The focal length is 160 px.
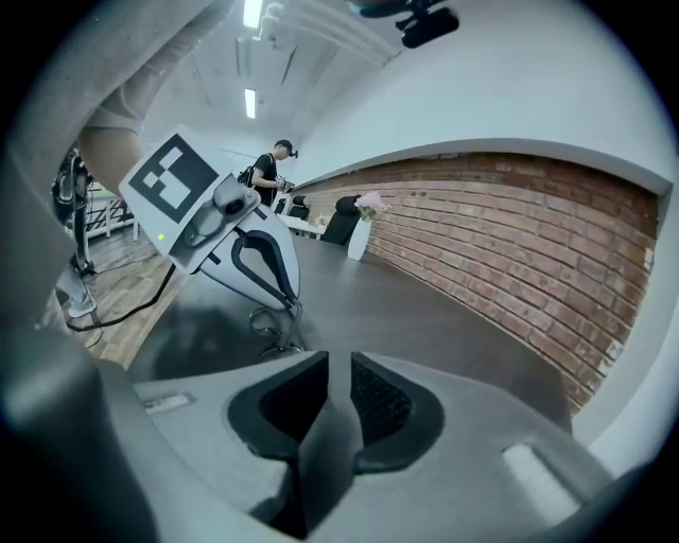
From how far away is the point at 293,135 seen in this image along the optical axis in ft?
11.707

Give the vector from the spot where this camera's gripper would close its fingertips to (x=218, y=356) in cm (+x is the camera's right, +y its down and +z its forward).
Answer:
(-10.9, 2.7, 1.1)

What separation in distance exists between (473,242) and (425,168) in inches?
21.42

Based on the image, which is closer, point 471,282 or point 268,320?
point 268,320

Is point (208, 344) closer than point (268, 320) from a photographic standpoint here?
Yes

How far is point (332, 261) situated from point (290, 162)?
4.529 m

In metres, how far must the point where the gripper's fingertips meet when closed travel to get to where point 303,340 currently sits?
0.087

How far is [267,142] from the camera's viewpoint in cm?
346.5

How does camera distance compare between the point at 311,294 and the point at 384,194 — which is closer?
the point at 311,294

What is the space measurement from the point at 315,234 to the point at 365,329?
1.629m

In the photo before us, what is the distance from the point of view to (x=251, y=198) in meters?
0.138

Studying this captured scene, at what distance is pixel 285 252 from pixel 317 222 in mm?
1714

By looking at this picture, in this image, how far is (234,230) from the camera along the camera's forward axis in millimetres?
146

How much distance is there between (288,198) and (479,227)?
4.507m

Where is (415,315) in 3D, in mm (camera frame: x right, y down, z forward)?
(169, 100, 338)

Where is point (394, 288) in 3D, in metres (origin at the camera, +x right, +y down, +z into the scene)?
(0.166, 0.055, 0.484)

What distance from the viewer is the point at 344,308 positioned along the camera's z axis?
285 mm

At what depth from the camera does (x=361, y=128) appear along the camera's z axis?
119.9 cm

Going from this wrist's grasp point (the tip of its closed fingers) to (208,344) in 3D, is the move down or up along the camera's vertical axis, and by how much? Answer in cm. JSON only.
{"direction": "down", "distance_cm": 2.0}

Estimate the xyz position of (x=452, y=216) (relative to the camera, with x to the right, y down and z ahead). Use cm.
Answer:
(53.6, -26.4, 65.8)

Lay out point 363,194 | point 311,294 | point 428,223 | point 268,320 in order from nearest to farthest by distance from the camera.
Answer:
point 268,320, point 311,294, point 428,223, point 363,194

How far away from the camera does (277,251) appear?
16.6 cm

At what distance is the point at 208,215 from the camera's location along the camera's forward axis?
0.366 ft

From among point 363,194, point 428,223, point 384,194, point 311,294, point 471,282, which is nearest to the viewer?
point 311,294

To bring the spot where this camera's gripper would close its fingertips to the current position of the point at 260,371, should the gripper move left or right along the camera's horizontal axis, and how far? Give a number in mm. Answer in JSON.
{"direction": "left", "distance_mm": 34}

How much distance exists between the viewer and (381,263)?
0.858 meters

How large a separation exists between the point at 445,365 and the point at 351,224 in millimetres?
1120
